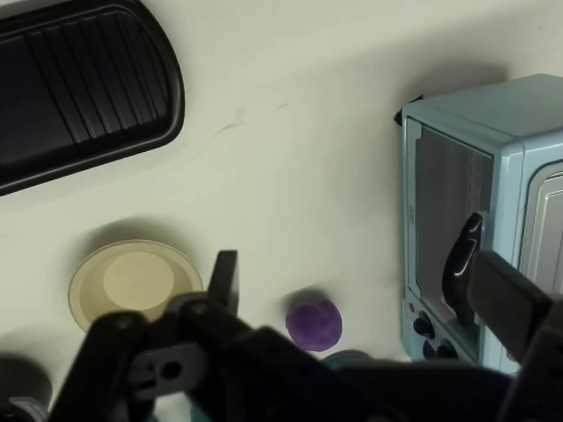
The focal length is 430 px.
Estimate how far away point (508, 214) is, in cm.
39.1
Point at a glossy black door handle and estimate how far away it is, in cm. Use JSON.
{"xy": [457, 275], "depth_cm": 43.4}
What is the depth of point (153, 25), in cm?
43.1
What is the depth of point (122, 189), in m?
0.50
